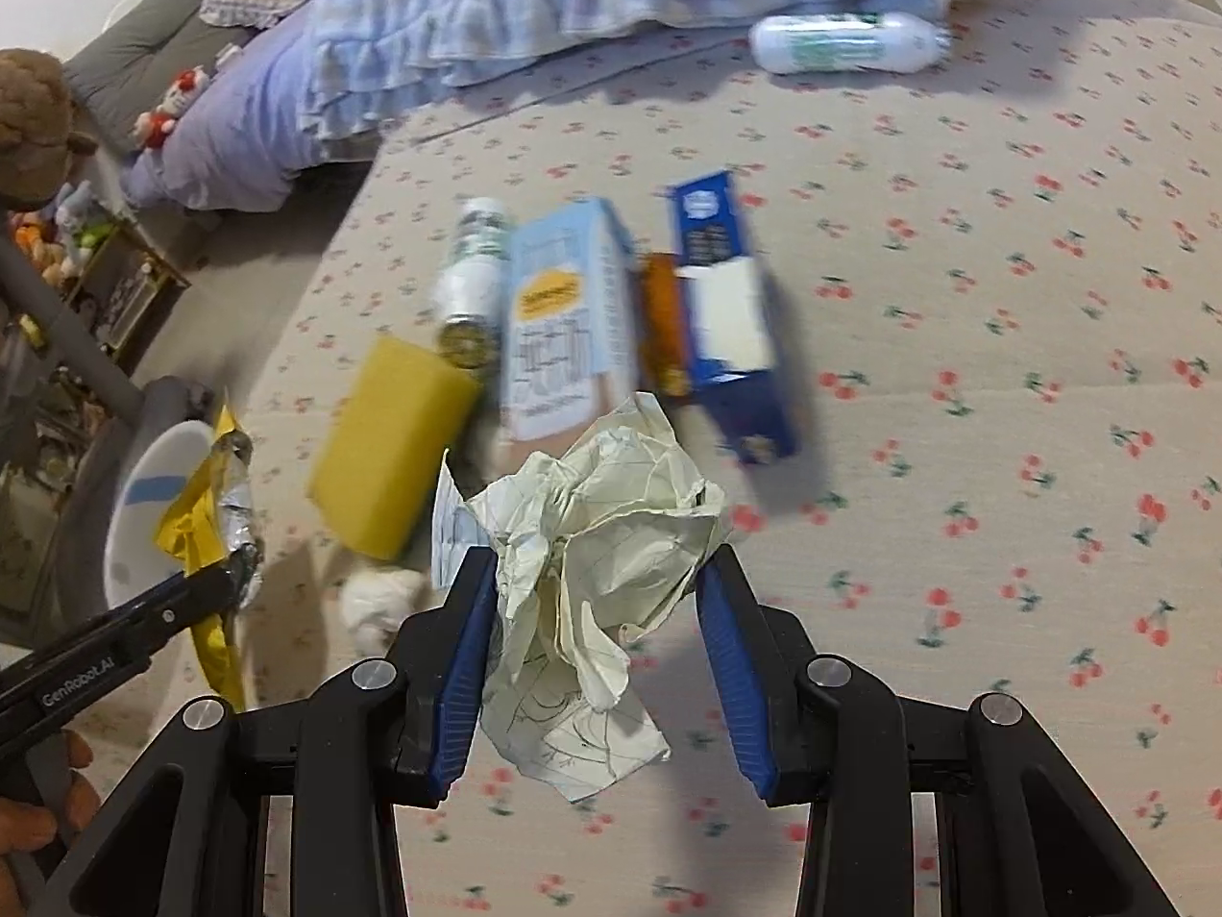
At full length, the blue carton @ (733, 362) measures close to 10.4 cm.
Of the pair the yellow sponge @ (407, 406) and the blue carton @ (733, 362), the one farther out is the yellow sponge.
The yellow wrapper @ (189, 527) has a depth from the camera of 23.1 cm.
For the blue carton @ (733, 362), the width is 2.5 cm.
